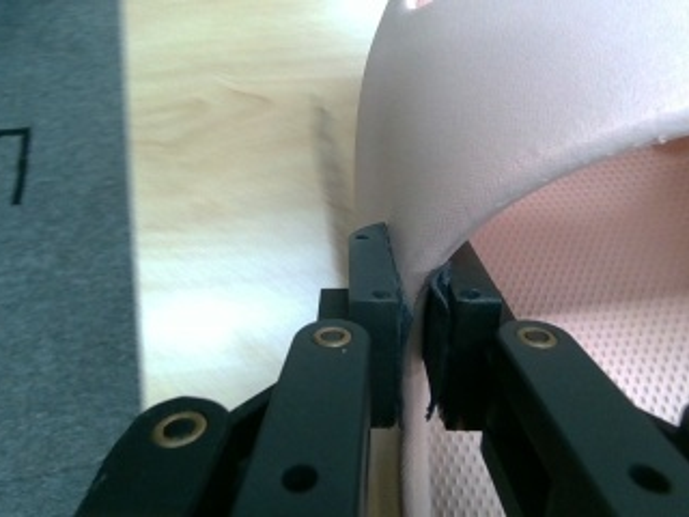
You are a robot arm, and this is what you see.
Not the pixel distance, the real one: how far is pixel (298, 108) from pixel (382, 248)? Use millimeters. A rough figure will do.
112
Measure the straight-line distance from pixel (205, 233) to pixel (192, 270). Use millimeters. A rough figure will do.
14
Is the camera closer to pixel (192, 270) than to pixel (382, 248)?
No.
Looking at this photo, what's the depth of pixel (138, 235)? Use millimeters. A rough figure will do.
168
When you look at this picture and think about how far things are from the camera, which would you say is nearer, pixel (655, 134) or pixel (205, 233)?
pixel (655, 134)
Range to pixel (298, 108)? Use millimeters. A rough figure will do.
188
